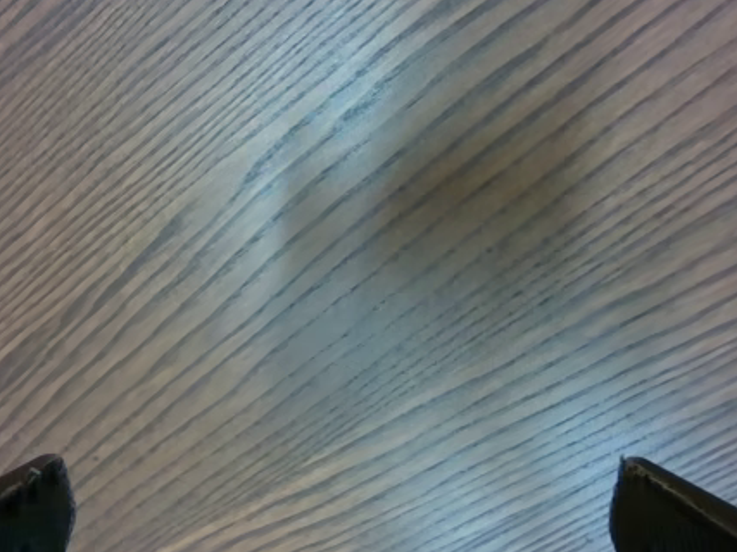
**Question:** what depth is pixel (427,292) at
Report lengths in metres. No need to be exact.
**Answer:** 0.22 metres

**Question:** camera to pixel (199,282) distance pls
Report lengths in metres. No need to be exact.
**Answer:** 0.23 metres

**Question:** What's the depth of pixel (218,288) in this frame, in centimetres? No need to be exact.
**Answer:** 23 centimetres

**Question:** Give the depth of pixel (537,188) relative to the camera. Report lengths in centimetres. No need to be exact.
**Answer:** 21 centimetres

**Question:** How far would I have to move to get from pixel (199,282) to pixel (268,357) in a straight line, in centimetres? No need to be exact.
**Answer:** 4 centimetres

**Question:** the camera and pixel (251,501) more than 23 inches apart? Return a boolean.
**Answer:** False

